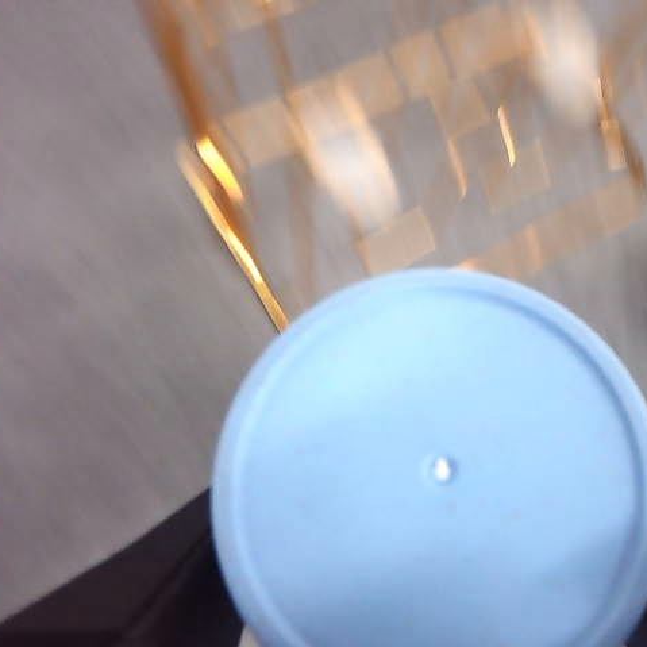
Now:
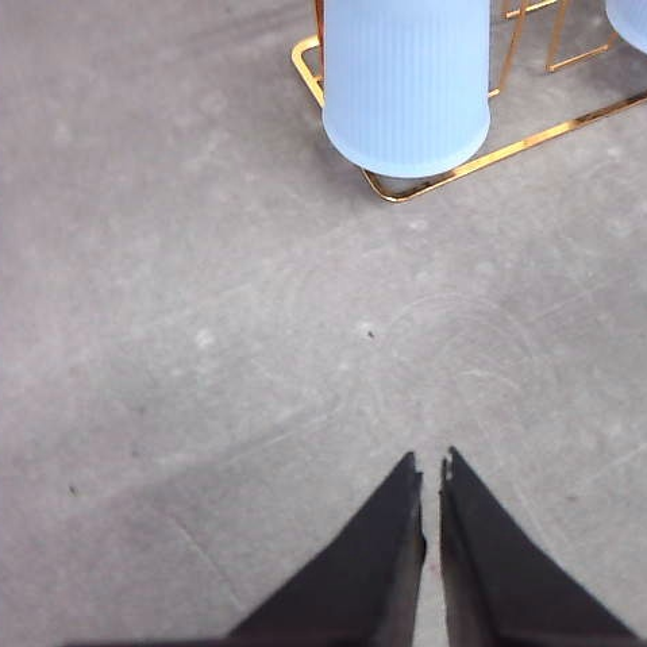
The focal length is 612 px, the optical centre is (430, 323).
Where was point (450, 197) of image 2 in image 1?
hidden
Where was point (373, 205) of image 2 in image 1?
hidden
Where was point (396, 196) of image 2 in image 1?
hidden
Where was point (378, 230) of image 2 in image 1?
hidden
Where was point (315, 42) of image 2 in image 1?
[236, 183]
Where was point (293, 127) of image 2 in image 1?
[213, 296]
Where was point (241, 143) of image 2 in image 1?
[152, 320]
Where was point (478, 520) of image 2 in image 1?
on the gripper
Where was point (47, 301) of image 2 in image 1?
out of view
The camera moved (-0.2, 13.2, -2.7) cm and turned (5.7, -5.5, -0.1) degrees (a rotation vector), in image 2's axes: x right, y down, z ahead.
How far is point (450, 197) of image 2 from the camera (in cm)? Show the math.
Match in image 1: hidden, so can't triangulate
Estimated depth ~ 34.3 cm
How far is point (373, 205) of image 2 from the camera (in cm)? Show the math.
Match in image 1: hidden, so can't triangulate
Estimated depth ~ 33.8 cm
